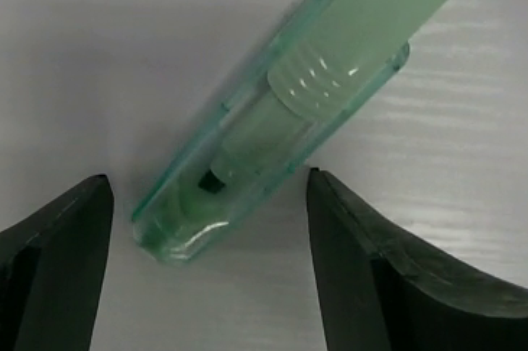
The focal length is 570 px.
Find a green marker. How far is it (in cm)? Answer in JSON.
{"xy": [339, 48], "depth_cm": 13.0}
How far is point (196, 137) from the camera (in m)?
0.147
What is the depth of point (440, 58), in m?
0.139
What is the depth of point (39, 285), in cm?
9.6
